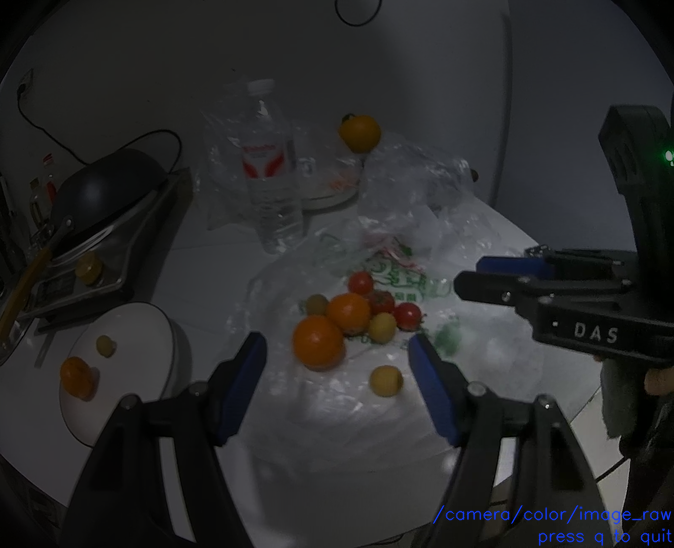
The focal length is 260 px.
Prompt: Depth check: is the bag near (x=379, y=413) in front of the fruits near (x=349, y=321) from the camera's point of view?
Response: Yes.

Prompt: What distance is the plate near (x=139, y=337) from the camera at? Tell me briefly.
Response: 8.8 inches.

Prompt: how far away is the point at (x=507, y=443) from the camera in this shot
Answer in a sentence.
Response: It's roughly 5.4 inches from the lens.

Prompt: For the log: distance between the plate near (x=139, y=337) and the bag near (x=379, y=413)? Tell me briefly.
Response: Somewhere around 10.3 inches.

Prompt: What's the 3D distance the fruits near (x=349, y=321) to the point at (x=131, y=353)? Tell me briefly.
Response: 9.5 inches or so.

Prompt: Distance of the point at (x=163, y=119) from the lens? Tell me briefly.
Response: 17.5 inches or so.

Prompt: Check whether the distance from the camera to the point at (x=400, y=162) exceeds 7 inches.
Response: Yes.

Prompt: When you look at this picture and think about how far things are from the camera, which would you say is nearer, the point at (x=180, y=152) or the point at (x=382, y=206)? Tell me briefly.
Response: Should be the point at (x=382, y=206).

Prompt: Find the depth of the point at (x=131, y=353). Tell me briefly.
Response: Estimated at 8.2 inches.

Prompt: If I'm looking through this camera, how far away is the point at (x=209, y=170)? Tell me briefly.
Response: Depth: 13.8 inches.

